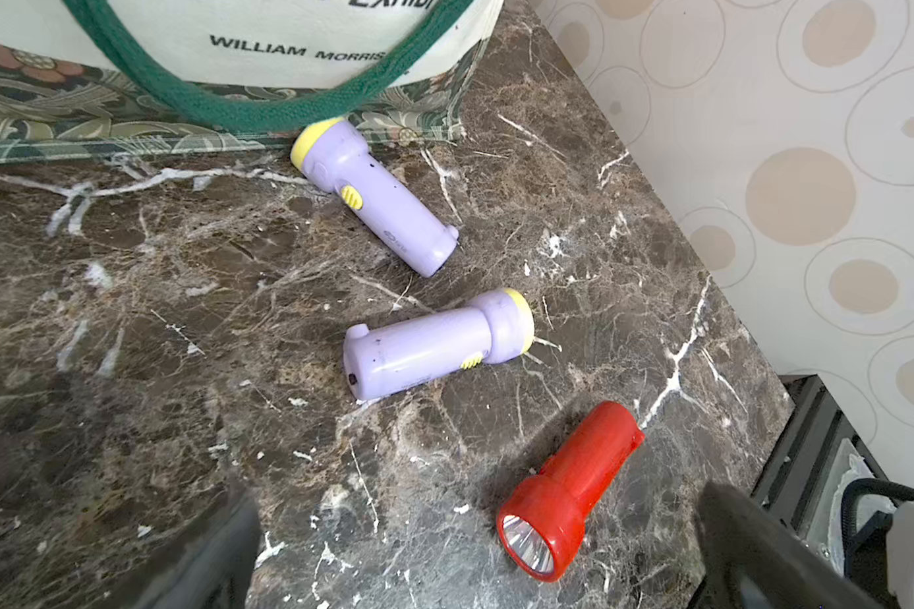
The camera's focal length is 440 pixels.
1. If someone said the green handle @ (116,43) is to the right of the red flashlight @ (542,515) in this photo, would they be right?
No.
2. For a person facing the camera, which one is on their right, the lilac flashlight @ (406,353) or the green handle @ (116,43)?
The green handle.
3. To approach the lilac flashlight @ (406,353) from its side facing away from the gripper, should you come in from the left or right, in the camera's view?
Left.
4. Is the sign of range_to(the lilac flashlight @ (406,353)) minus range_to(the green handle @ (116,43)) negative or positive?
Positive.
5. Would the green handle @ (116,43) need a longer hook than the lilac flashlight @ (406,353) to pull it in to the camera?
No.
